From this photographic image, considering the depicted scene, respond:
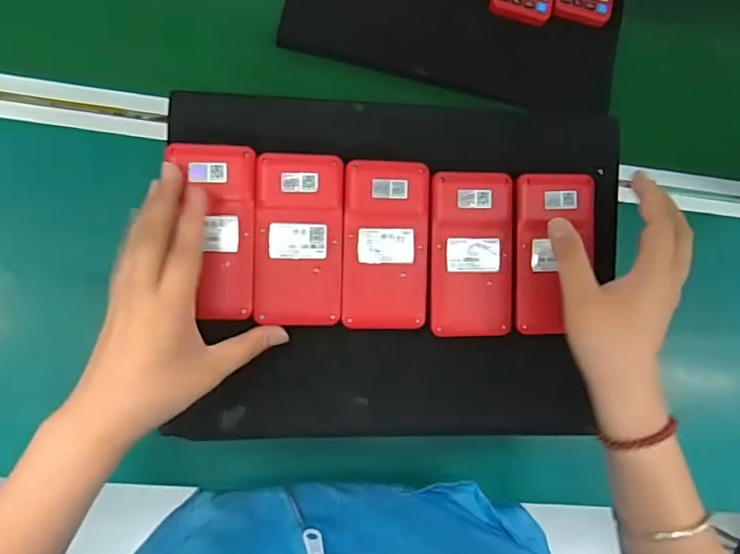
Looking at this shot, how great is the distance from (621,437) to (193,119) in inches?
14.44

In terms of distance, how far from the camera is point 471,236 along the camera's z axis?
401 mm

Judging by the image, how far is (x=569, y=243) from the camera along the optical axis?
1.185 feet

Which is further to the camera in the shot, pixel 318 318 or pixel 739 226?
pixel 739 226

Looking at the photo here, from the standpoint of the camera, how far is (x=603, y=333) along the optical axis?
35.1 cm

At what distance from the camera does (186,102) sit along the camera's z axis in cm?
39.5

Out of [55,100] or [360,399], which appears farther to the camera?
[55,100]

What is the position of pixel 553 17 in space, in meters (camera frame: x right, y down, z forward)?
(0.189, -0.268, 0.540)

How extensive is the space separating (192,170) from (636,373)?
1.058 ft

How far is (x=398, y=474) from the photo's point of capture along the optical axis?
54.7 cm

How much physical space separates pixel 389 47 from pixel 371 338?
35.4cm

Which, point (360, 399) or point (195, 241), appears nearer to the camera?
point (195, 241)

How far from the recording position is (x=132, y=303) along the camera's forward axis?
343mm

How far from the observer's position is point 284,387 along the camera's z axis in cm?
40.7

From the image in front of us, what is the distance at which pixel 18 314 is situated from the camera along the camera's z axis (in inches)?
28.35

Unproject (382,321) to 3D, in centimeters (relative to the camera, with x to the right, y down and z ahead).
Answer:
(1.0, 3.2, 40.2)

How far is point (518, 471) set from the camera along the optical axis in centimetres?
52.8

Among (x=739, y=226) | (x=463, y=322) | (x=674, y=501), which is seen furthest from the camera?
(x=739, y=226)

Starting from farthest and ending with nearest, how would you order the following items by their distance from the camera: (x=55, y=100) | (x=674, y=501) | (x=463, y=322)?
(x=55, y=100), (x=463, y=322), (x=674, y=501)

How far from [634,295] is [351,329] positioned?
0.193m

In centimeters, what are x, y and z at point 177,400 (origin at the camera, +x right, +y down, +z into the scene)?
(-12.2, 7.8, 35.5)

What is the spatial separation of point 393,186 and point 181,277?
0.157m

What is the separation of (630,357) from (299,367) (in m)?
0.226
